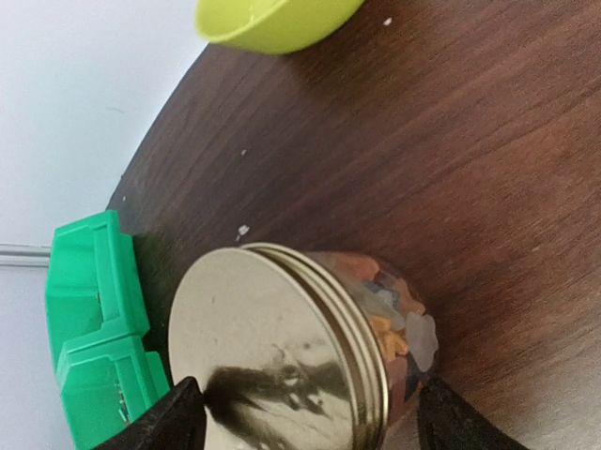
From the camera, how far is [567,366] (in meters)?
0.079

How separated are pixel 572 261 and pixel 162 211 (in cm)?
27.0

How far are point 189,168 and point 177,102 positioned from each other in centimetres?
7.8

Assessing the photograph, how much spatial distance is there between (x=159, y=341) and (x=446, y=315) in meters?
0.233

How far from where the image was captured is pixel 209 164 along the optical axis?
0.208m

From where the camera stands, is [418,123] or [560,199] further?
[418,123]

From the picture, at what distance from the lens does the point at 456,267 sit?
109 millimetres

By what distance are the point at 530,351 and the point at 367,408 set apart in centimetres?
7.1

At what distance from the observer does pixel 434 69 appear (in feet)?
0.383

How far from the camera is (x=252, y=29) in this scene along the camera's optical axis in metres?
0.114

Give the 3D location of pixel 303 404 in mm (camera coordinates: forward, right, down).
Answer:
(70, -1, 42)

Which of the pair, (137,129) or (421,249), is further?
(137,129)

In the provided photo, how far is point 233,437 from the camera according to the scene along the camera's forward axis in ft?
0.283

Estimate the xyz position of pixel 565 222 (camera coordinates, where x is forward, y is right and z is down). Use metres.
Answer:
(0.085, 0.090, -0.004)

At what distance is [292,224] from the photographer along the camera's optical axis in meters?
0.159

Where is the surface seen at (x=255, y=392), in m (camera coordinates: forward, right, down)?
(0.081, -0.015, 0.044)

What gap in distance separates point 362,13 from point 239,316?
0.159 metres

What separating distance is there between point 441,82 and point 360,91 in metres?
0.040

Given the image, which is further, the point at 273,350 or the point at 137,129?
the point at 137,129

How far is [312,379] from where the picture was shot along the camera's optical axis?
69mm

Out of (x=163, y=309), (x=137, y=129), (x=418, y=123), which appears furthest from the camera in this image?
(x=137, y=129)

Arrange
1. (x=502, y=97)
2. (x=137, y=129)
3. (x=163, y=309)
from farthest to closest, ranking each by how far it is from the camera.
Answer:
1. (x=137, y=129)
2. (x=163, y=309)
3. (x=502, y=97)

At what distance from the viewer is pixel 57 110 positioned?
230mm
